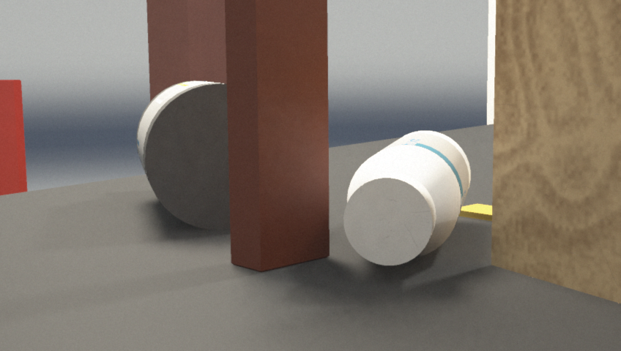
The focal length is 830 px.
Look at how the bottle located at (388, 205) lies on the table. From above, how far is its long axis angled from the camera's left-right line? 76°
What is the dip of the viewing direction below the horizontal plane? 7°
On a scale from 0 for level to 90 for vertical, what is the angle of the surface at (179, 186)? 90°
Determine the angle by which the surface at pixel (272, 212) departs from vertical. 0°
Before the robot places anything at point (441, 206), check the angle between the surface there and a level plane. 83°
